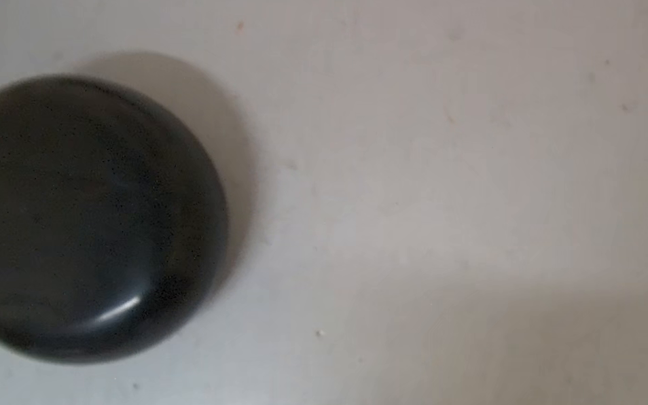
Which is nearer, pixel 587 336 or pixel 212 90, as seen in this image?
pixel 587 336

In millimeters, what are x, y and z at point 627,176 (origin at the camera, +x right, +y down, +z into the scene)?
(64, -6, 86)

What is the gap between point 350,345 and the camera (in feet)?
0.317

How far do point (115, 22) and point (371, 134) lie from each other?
0.057m

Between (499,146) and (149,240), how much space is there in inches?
2.68

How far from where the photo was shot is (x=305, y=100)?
105 millimetres

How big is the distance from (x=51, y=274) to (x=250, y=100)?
1.82 inches

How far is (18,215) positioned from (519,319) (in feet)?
0.304

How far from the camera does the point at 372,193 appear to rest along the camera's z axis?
0.099m

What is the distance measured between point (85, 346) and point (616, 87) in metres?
0.112

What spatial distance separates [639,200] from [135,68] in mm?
109

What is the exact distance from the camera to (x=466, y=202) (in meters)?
0.094

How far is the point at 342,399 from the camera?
96 mm

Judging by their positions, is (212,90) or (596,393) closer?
(596,393)

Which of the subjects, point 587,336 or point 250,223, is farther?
point 250,223

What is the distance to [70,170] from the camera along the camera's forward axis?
3.78 inches

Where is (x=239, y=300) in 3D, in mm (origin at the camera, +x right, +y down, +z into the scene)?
(-16, 20, 104)

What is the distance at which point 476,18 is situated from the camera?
9.8 centimetres

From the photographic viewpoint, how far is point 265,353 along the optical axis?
0.101 meters

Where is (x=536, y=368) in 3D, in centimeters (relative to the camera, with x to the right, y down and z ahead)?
(4.4, 3.3, 8.6)

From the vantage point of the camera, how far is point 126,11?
0.117m
